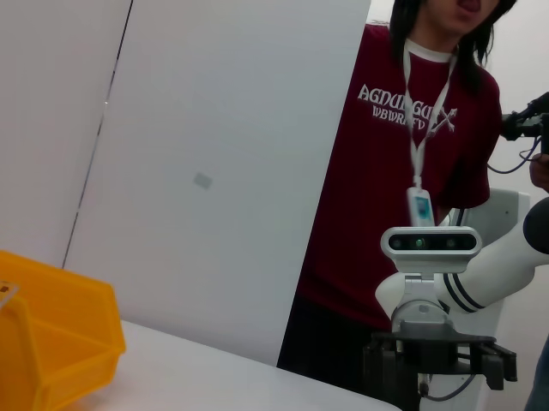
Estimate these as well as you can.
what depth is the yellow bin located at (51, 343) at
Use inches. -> 22.0
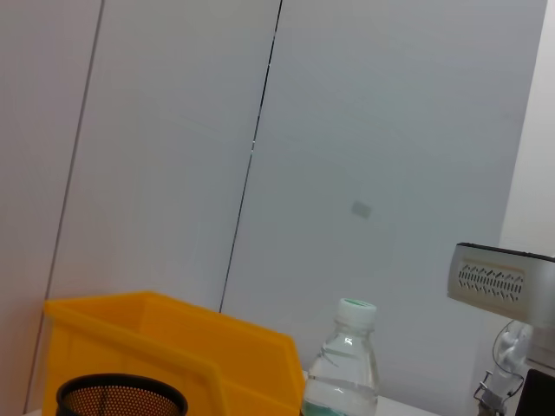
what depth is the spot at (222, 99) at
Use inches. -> 29.3
